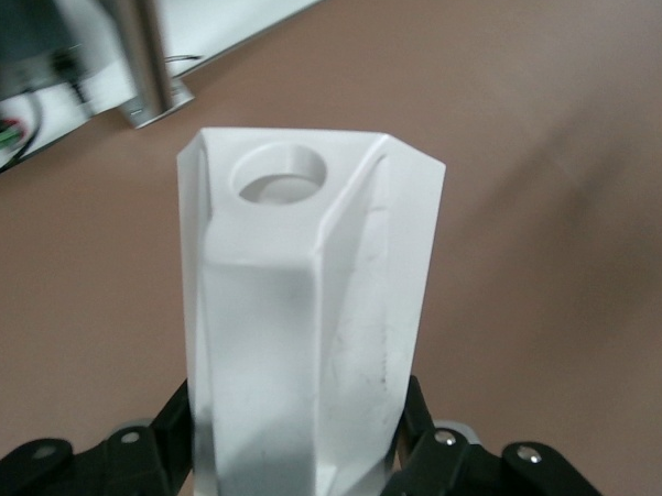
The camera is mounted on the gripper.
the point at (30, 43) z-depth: 17.7 inches
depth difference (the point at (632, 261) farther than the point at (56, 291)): 7.1 inches
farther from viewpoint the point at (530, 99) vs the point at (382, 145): the point at (530, 99)
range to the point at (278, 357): 3.6 inches
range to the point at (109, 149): 20.7 inches
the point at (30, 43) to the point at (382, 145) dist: 20.4 inches
